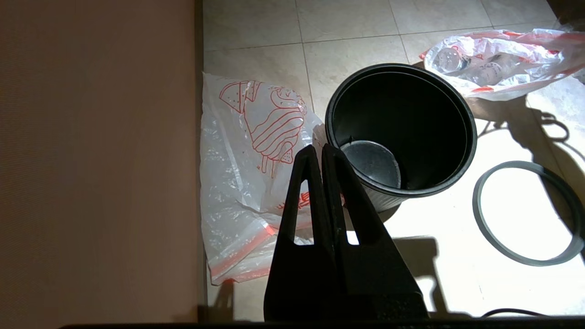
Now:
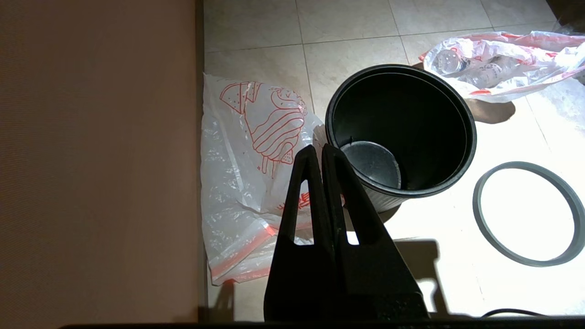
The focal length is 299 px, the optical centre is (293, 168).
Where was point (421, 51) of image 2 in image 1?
[421, 50]
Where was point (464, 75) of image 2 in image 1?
[464, 74]
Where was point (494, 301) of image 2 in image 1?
[494, 300]
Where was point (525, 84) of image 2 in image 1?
[527, 81]
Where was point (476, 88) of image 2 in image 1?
[477, 86]
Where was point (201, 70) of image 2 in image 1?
[200, 69]
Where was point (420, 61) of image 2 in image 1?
[421, 60]
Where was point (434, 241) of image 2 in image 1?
[433, 239]
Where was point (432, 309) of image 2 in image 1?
[432, 308]
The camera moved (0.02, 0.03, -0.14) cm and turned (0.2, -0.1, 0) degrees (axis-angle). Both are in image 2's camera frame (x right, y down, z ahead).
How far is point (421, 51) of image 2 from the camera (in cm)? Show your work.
In image 1: (421, 50)
Lens distortion: small
Corrected for the turn = (421, 50) rotated by (-0.2, 0.1, 0) degrees = (421, 51)
Parallax in x = 421 - 421 = 0 px, too small to triangulate
Depth by eye ≈ 92.2 cm
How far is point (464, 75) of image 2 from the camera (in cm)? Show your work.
In image 1: (464, 74)
Lens distortion: small
Corrected for the turn = (464, 74) rotated by (-0.2, 0.1, 0) degrees = (465, 75)
Parallax in x = 465 - 464 = 1 px, too small to triangulate
Depth by eye ≈ 81.2 cm
